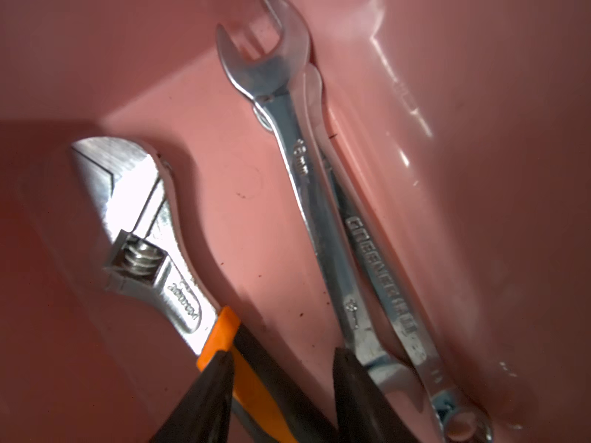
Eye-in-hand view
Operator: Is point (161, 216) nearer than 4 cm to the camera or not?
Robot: No
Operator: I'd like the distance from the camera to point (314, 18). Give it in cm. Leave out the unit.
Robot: 10.0
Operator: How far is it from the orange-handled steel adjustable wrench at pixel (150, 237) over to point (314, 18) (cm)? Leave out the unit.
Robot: 10.5
